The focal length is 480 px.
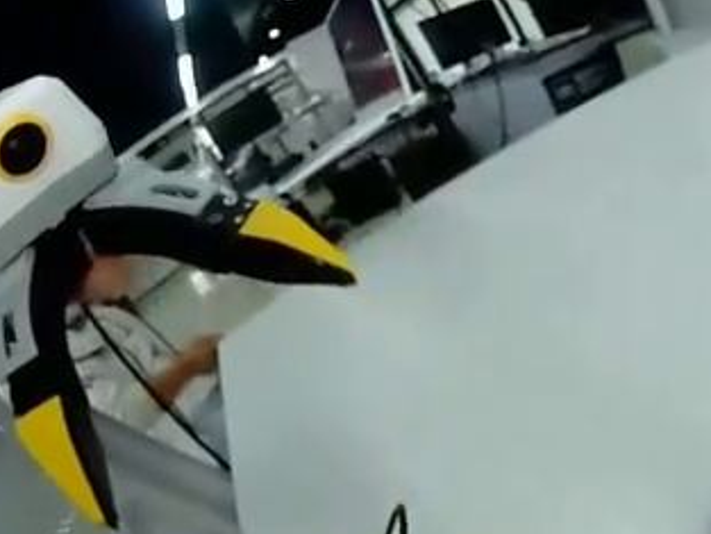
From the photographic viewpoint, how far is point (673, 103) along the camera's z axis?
0.475 metres

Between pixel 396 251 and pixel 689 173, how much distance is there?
0.287m

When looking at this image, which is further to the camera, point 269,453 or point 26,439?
point 269,453

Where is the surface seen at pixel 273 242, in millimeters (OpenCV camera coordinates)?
(-30, -9, 176)

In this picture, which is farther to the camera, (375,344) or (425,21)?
(425,21)

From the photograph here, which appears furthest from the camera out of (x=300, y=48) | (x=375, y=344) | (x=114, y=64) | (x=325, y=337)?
(x=300, y=48)

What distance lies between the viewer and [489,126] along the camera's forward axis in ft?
6.715

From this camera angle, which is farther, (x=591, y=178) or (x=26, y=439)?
(x=591, y=178)

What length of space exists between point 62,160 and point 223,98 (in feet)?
16.157

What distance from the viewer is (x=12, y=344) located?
14.8cm

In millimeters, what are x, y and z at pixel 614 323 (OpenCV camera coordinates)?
(128, 25, 214)

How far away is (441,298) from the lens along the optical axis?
0.340 m

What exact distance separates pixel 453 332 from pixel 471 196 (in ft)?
0.873

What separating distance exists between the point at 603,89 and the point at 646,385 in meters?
2.048

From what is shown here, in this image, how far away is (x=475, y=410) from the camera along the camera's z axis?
21.6cm

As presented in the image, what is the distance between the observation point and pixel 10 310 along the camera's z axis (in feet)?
0.509

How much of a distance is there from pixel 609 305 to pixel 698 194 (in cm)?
13.6

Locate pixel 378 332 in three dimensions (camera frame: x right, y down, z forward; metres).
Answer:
(0.016, 0.048, 0.345)

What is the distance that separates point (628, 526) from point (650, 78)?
75.4cm

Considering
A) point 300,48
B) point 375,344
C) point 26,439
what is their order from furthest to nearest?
point 300,48 → point 375,344 → point 26,439

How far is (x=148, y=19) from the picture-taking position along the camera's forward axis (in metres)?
3.166

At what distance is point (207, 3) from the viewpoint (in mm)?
3424

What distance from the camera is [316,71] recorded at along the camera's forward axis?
4.432 metres
